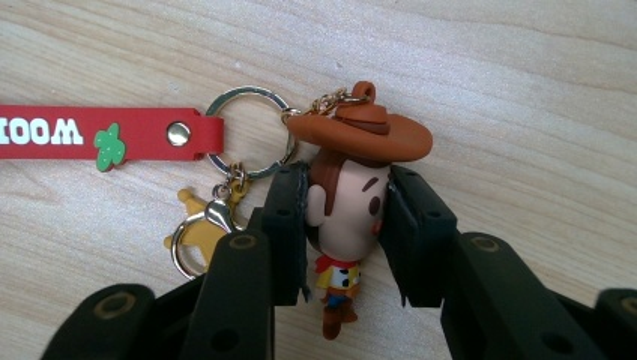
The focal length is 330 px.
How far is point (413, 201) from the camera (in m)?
0.078
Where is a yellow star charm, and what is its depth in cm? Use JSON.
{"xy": [196, 234], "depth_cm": 10.7}
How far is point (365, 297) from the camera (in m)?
0.114
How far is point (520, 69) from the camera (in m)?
0.110
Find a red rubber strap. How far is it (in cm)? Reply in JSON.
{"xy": [105, 134], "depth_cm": 10.0}
